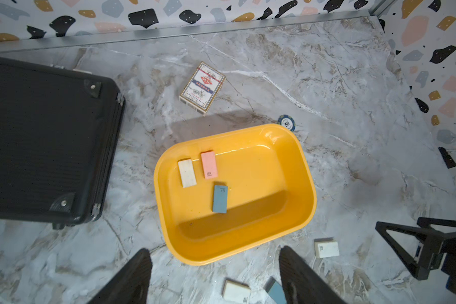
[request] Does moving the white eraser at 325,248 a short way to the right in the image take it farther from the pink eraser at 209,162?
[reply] Yes.
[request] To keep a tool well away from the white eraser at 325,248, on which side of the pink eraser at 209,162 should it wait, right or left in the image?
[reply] Left.
